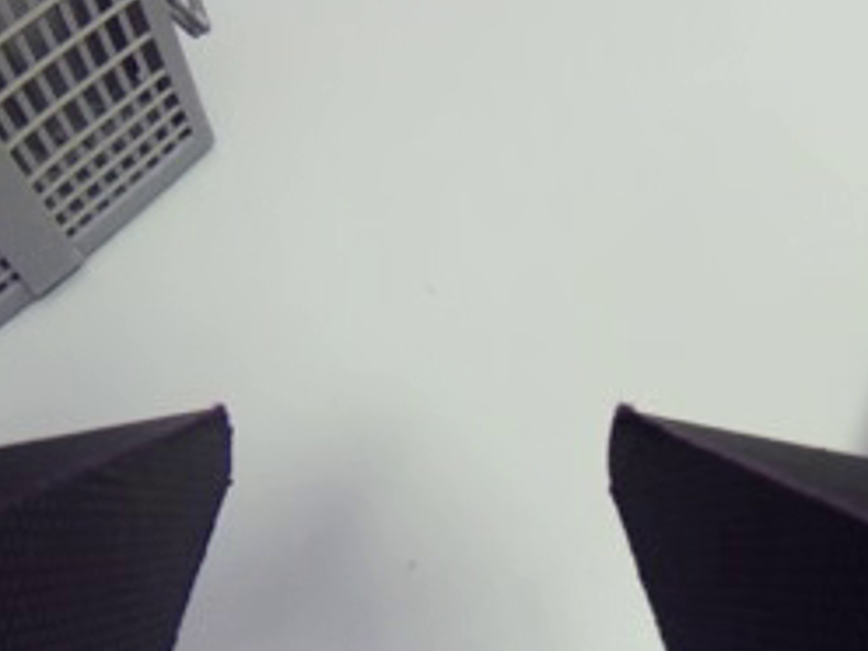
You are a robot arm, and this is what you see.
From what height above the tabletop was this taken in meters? approx. 0.208 metres
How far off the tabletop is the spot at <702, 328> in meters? approx. 0.000 metres
